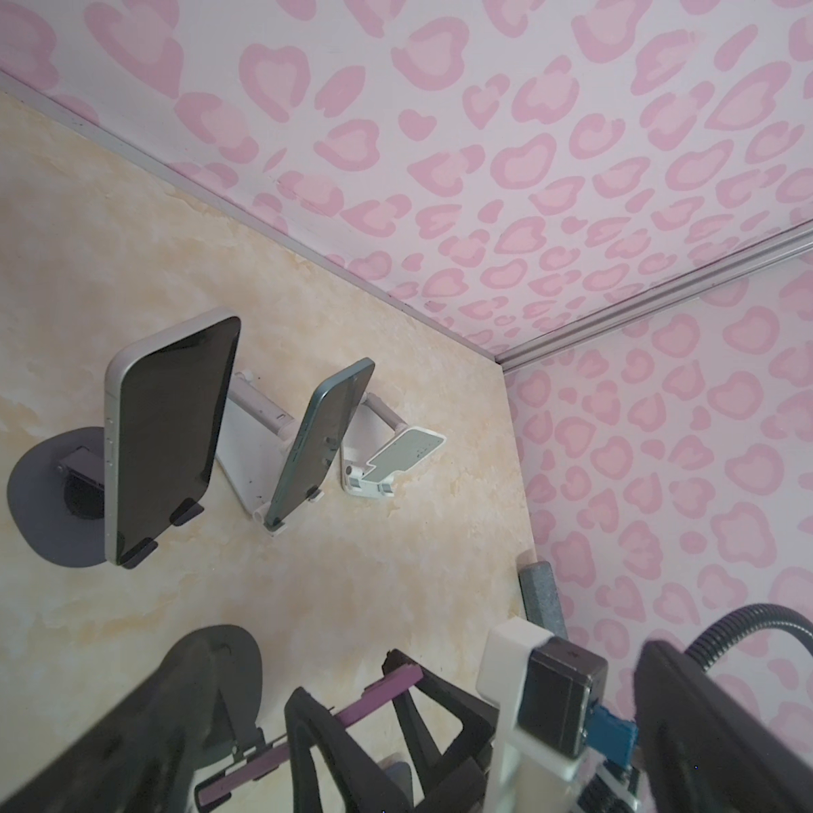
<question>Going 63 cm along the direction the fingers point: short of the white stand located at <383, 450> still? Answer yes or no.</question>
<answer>No</answer>
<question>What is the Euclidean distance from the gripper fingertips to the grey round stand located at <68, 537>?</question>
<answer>roughly 29.6 cm</answer>
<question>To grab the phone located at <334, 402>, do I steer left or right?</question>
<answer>I'm going with left.</answer>
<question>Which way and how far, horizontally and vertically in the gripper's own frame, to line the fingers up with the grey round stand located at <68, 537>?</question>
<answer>It's 22.5 cm left and 11.1 cm down in the gripper's frame.</answer>
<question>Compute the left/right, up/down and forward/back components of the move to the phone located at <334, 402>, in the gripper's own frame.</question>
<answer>In the gripper's own frame, the offset from the fingertips to the phone located at <334, 402> is 6.5 cm left, 5.7 cm down and 22.9 cm forward.</answer>
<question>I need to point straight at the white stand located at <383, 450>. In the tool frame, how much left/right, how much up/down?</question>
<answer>To line the gripper up with the white stand located at <383, 450> in its own frame, it should move 4.2 cm left and 15.6 cm down.</answer>
